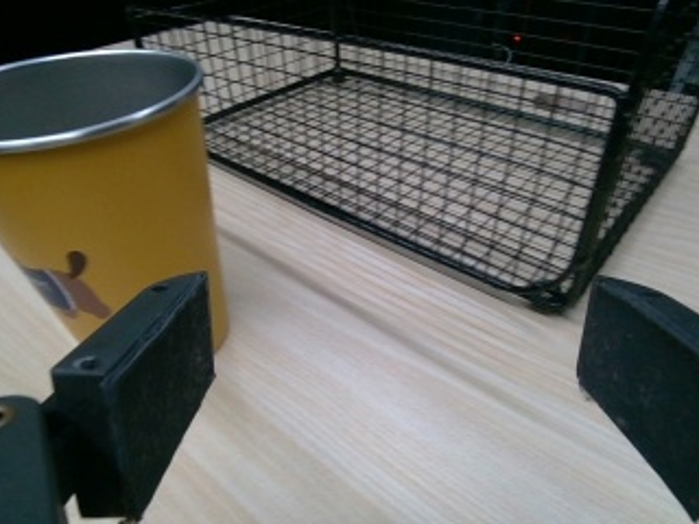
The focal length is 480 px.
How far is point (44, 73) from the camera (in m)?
0.18
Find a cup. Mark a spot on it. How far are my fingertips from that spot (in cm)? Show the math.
Where the fingertips would meet: pixel (386, 289), depth ≈ 11.2 cm
Cup: pixel (62, 136), depth ≈ 11.8 cm
Forward = object depth - fingertip depth = 11.8 - 11.2 = 0.6 cm
Right of the fingertips ≈ -8.0 cm
Down from the fingertips ≈ -3.8 cm
Total distance = √(forward² + right² + down²) = √(0.6² + (-8.0)² + (-3.8)²) = 8.9 cm
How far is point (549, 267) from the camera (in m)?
0.24
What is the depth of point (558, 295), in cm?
21.7
